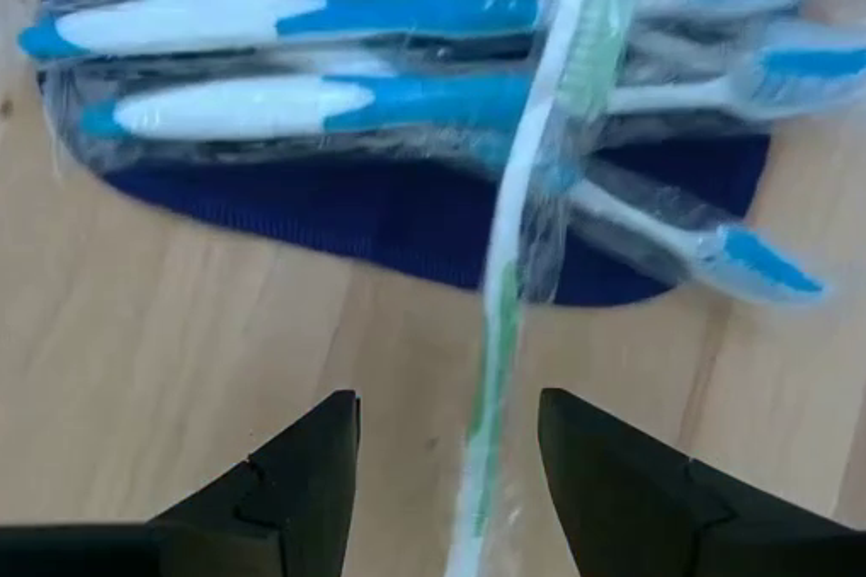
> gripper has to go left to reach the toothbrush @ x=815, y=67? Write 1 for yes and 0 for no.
0
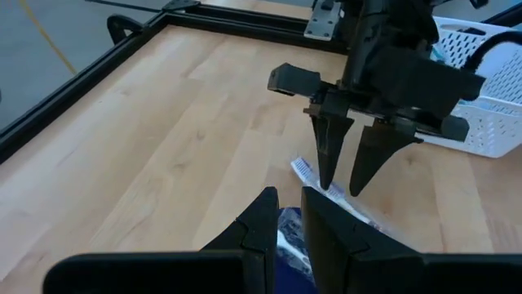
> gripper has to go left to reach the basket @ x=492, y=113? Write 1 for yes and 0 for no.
0
